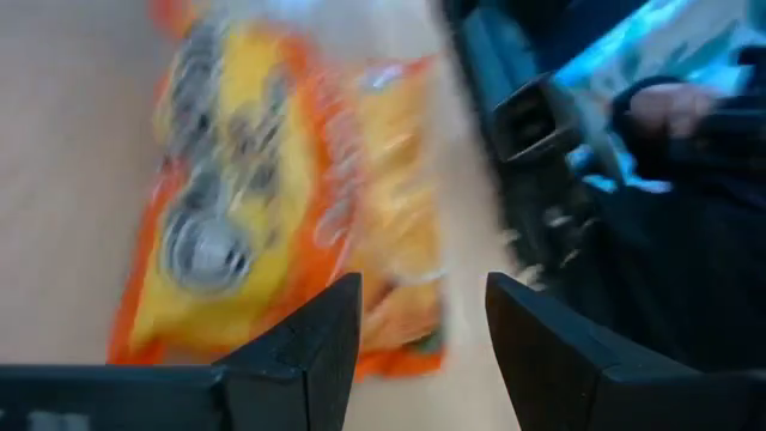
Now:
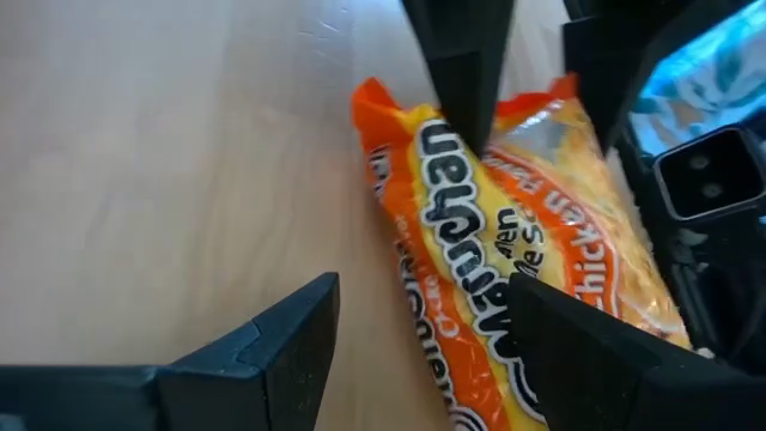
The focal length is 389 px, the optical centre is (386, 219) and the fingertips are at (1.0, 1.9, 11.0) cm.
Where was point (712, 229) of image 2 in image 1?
[535, 167]
